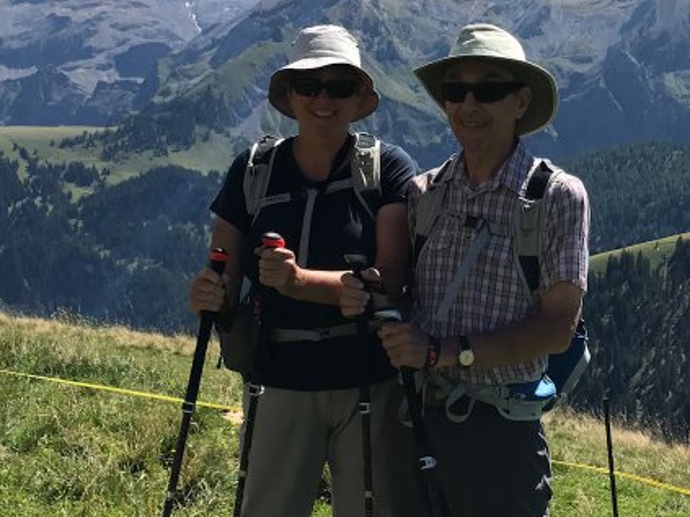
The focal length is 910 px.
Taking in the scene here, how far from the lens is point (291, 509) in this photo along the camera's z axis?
585cm

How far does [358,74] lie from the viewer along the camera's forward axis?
554cm

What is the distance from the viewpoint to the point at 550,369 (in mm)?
5505

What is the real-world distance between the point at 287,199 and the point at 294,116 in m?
0.50

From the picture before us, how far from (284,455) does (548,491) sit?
163cm

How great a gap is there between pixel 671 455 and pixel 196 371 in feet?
57.4

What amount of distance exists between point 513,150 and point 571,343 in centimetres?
125

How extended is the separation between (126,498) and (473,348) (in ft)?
20.9

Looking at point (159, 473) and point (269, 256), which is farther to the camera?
point (159, 473)

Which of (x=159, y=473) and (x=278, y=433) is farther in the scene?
(x=159, y=473)

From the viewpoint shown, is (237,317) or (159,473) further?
(159,473)

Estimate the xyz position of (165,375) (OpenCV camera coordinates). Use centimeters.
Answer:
(-321, 213, 1696)

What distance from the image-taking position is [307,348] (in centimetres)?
555

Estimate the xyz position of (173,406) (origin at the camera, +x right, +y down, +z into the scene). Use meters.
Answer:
(-2.33, 2.04, 12.88)

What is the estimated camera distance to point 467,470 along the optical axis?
5.15 meters

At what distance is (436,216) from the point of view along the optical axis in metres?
5.33

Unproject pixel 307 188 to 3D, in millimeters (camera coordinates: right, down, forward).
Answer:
(-217, -427, 5598)

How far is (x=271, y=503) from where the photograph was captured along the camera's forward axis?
5.83 meters

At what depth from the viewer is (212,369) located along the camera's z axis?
1974 cm

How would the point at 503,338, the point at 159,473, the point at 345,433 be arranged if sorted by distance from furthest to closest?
the point at 159,473
the point at 345,433
the point at 503,338

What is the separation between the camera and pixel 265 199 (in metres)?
5.61

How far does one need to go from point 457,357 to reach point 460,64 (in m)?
1.67

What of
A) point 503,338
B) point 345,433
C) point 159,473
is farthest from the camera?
point 159,473
